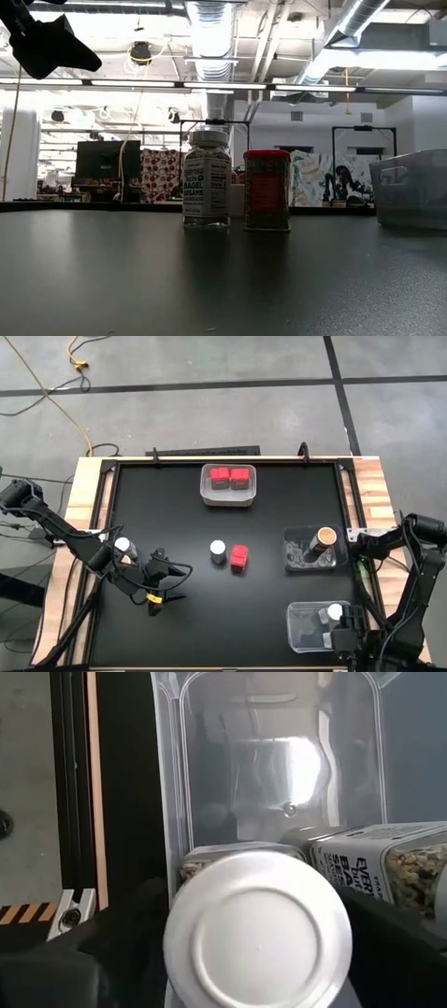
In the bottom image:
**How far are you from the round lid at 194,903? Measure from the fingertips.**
Roughly 0.039 metres.

